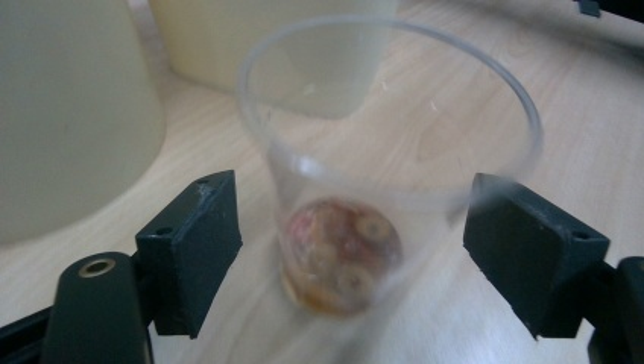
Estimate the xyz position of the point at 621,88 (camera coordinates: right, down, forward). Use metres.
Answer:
(0.276, -0.086, 0.301)

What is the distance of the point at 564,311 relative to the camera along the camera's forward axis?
68mm

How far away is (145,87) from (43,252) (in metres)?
0.10

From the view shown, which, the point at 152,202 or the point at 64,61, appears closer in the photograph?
the point at 64,61

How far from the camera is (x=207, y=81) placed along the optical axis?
0.25m

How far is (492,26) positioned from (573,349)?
0.34m

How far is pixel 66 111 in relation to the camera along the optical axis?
14.1cm

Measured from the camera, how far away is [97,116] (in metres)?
0.15

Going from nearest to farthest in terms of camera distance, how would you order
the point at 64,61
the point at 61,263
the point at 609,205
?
the point at 64,61
the point at 61,263
the point at 609,205

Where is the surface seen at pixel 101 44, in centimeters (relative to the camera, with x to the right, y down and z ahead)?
(-9.9, -6.2, 14.6)

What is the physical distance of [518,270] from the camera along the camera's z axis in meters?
0.08

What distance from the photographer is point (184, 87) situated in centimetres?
24.6

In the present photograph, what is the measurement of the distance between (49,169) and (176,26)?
5.10 inches

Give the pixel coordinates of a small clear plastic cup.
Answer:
(380, 188)

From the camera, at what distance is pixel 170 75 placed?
254mm

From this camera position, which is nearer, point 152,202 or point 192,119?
point 152,202

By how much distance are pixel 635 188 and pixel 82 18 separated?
33.1 cm

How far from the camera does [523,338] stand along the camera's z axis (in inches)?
5.79
